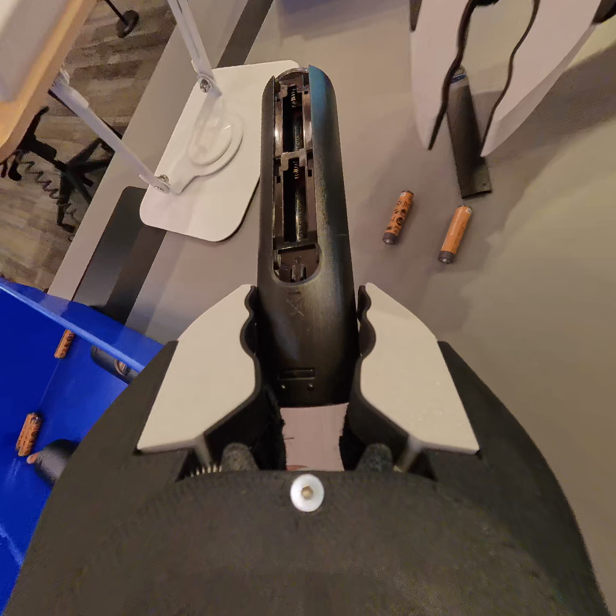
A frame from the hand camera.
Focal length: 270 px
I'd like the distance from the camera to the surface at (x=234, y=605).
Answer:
about 37 millimeters
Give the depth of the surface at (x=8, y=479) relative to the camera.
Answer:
about 281 millimeters
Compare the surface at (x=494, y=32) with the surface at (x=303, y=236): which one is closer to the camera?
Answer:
the surface at (x=303, y=236)
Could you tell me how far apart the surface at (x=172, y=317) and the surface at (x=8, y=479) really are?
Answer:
about 239 millimeters
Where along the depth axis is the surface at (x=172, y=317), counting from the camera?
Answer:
about 289 millimeters
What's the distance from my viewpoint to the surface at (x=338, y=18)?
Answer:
about 299 millimeters
